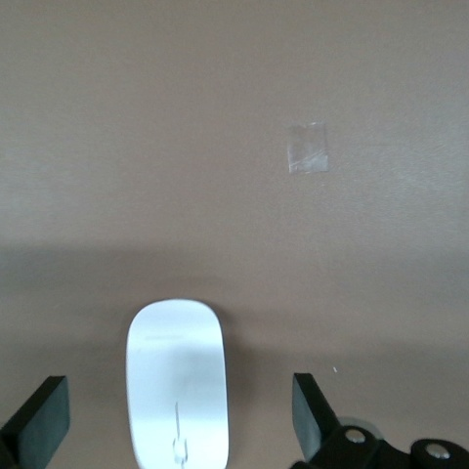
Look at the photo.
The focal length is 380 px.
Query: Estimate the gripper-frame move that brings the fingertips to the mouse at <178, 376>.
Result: left by 6 mm; down by 23 mm; forward by 54 mm
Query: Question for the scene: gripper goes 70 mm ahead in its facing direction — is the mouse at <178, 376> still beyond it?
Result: no
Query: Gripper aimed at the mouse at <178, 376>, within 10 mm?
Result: no
